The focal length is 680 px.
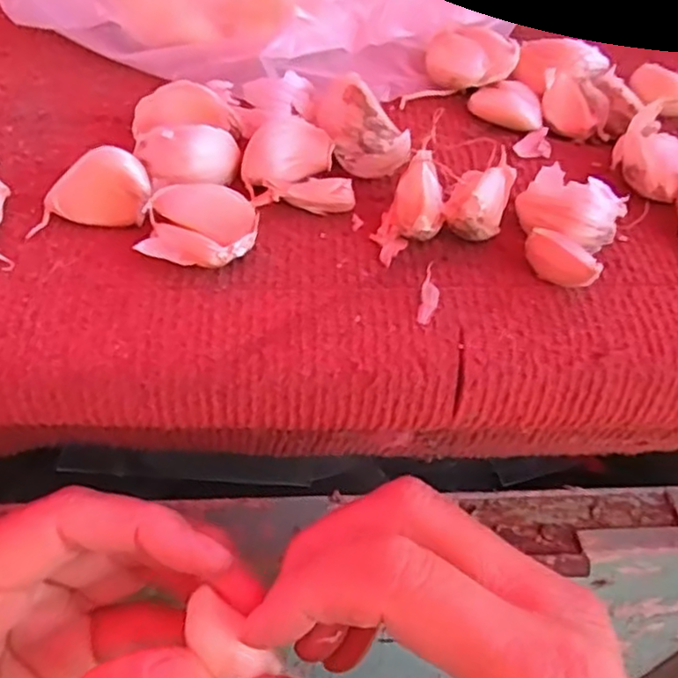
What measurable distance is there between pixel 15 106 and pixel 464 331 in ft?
0.61

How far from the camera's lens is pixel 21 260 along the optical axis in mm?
201

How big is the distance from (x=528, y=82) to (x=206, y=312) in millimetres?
162

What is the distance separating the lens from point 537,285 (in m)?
0.21

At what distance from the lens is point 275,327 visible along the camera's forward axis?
7.56 inches

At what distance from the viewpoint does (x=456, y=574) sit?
0.517 feet

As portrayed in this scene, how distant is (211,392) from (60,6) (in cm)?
15.8

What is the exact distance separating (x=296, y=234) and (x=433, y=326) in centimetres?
5.4

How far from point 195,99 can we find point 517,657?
19.0 cm

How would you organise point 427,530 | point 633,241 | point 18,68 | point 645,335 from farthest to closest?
point 18,68 > point 633,241 > point 645,335 > point 427,530

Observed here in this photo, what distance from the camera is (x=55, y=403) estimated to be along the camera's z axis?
18.6 cm

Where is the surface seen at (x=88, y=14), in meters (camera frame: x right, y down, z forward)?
(-0.092, -0.120, 0.252)

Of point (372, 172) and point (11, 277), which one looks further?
point (372, 172)

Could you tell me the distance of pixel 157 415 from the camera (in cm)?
19.2

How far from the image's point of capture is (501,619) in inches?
5.94

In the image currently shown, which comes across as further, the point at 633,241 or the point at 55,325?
the point at 633,241

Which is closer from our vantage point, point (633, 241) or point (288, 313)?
point (288, 313)

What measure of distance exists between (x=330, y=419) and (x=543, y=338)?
66mm

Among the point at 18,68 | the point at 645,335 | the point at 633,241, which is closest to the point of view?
the point at 645,335

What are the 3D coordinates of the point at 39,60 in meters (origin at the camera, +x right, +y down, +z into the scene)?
(-0.119, -0.110, 0.270)

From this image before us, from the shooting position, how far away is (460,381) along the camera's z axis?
0.634 feet

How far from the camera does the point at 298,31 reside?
9.97 inches

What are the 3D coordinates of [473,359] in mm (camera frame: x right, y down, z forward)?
(38, 6, 193)
